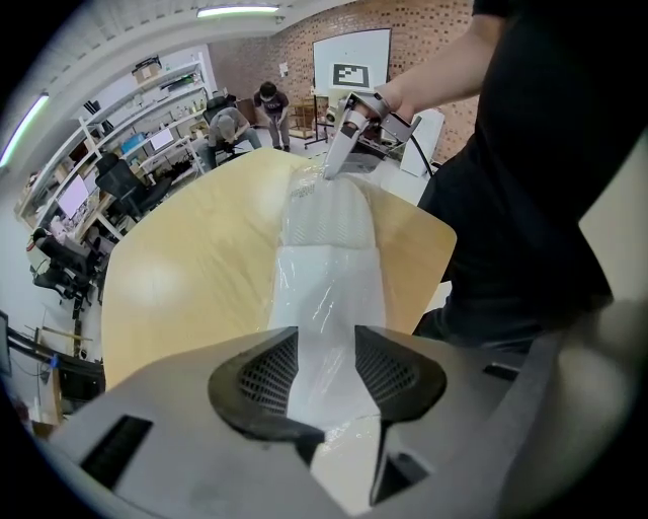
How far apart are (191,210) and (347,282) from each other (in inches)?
14.05

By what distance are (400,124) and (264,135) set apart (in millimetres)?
4087

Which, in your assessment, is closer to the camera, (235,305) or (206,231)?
(235,305)

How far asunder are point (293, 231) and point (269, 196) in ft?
0.414

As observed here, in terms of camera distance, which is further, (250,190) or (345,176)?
(250,190)

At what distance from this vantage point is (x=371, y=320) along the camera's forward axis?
12.4 cm

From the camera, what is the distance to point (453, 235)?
0.196 metres

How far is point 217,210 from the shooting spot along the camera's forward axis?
25.4 centimetres

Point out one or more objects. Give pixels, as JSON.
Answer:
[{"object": "clear plastic bag", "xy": [327, 288]}]

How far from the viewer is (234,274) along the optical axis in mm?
175

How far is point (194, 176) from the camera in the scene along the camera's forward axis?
1977 mm

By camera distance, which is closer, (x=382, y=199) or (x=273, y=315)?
(x=273, y=315)

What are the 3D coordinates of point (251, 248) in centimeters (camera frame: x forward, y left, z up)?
(19.6, 10.0, 0.7)

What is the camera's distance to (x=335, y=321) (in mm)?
122

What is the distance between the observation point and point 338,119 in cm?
18.8

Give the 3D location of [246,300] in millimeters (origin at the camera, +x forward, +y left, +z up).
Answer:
(155, 88, -52)

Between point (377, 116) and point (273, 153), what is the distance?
337 millimetres

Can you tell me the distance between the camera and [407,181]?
168.2 centimetres
